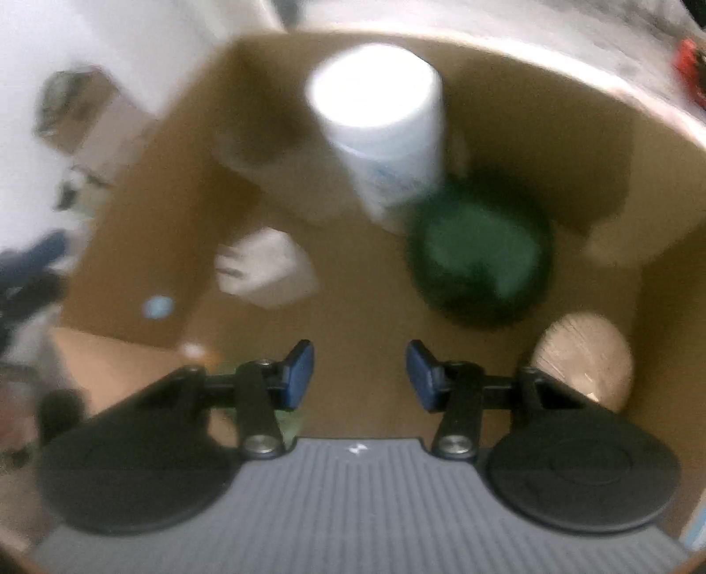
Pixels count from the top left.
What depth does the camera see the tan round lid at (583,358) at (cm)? In this image, the depth of the tan round lid at (583,358) is roughly 14.2 centimetres.
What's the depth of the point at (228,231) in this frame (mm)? The z-distance from the camera to the point at (228,231) is 251 millimetres.
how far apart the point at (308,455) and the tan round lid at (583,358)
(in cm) Between the point at (308,455) and the tan round lid at (583,358), the distance is 15.4 centimetres.
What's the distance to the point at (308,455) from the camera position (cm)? The estimated depth of the point at (308,455) from the camera is 5.9 centimetres.
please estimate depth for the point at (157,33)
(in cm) In camera coordinates, the point at (157,33) has a depth of 64.9 centimetres.
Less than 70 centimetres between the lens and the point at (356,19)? No
